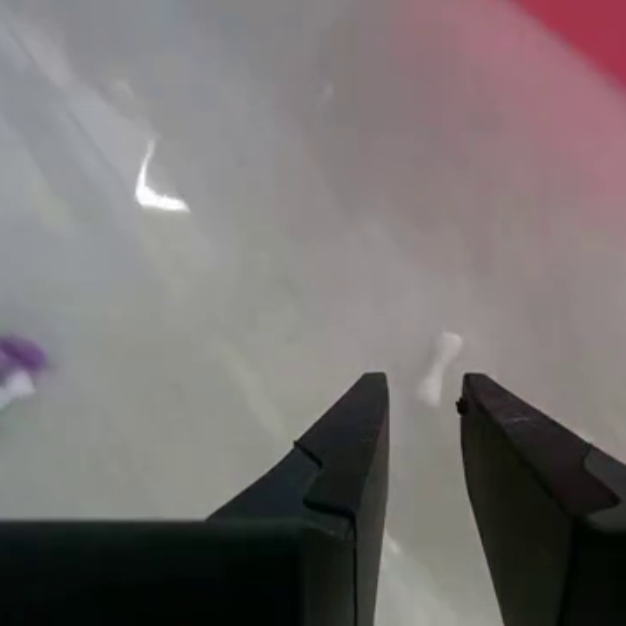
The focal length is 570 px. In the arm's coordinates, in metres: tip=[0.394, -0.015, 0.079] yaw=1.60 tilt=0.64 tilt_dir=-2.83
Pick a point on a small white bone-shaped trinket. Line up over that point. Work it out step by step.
Small white bone-shaped trinket: at (439, 369)
Spot straight below the gripper: (463, 424)
Gap right in the image ~ -0.007 m
Gap up in the image ~ 0.018 m
Image right, in the arm's axes = (cos(yaw), sin(yaw)) = (cos(1.60), sin(1.60)) = (-0.029, 1.000)
Image up, in the arm's axes = (-sin(yaw), cos(yaw)) = (-1.000, -0.029)
Move = gap right * image right + gap up * image up = -0.007 * (-0.029, 1.000) + 0.018 * (-1.000, -0.029) = (-0.018, -0.008) m
Goal = tip + move = (0.394, -0.015) + (-0.018, -0.008) = (0.376, -0.023) m
Length of the move = sqrt((-0.018)**2 + (-0.008)**2) = 0.01970 m
Lined up before the move (within 0.02 m)? 0.01970 < 0.02, so yes
